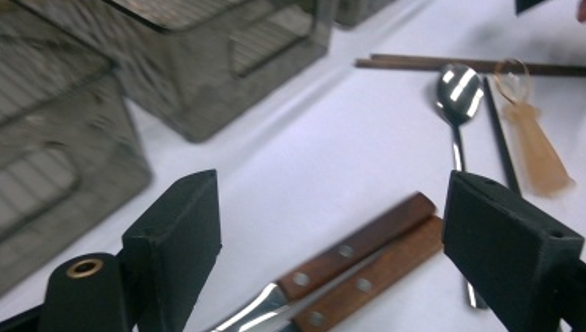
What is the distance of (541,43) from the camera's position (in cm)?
32.7

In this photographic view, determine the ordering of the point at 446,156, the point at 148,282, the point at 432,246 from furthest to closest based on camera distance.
the point at 446,156 → the point at 432,246 → the point at 148,282

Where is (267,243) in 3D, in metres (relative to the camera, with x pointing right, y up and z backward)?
(-0.013, -0.040, -0.179)

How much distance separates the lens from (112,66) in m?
0.140

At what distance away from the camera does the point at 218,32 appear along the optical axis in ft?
0.577

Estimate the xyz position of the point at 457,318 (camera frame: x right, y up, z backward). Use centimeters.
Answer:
(7.9, -7.3, -16.0)

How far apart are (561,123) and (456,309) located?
0.187 m

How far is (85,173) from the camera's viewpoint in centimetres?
15.5

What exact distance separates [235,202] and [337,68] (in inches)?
5.84

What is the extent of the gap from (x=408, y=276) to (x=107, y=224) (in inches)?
6.23

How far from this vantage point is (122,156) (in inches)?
6.62

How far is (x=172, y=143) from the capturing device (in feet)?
0.712

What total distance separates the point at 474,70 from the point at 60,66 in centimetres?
29.6

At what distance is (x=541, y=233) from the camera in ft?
0.215

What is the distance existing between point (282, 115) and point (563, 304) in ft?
0.636

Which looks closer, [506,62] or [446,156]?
[446,156]

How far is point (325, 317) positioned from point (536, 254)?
0.333 ft

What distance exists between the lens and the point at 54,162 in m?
0.200

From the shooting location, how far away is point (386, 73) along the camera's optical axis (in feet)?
0.921

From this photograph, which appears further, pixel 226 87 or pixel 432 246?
pixel 226 87

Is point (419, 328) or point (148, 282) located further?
point (419, 328)

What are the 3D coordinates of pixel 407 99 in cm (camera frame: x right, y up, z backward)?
(8.7, 5.1, -26.0)

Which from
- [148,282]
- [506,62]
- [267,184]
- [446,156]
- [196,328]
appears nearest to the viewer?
[148,282]
